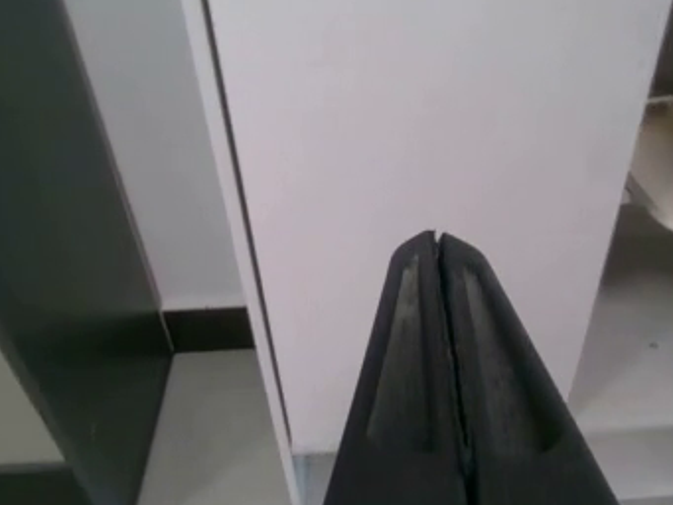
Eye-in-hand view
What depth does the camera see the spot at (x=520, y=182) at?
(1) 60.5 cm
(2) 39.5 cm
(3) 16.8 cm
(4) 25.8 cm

2

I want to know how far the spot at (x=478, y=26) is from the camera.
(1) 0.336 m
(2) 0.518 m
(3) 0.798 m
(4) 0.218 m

1

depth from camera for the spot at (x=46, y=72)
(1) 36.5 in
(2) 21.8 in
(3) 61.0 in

2

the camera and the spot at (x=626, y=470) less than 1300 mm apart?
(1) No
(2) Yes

2

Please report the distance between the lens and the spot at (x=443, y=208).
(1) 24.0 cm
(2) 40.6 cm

2

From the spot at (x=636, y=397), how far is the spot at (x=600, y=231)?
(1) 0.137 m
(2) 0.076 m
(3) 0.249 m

3

